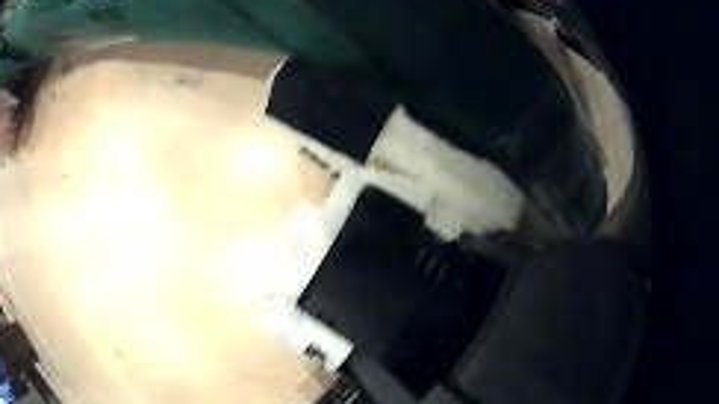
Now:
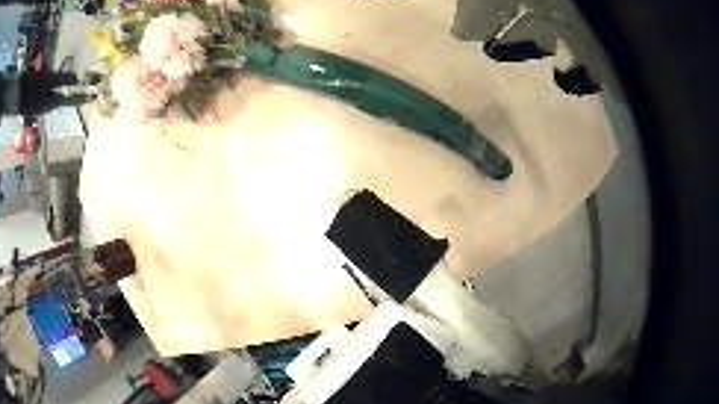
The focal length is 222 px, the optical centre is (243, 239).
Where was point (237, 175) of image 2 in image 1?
[96, 354]
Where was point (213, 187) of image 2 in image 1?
[73, 346]
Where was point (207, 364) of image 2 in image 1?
hidden
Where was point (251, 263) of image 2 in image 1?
out of view
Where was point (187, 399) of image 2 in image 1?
out of view
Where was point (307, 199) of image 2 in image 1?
out of view
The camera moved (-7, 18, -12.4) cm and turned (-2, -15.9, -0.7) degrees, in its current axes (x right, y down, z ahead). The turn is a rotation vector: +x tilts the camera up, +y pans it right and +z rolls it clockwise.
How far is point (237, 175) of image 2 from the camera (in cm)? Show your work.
Match in image 1: (96, 354)
Lens distortion: too large to triangulate
Depth ≈ 30.9 cm
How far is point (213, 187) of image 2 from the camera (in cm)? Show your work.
Match in image 1: (73, 346)
Lens distortion: too large to triangulate
Depth ≈ 34.2 cm
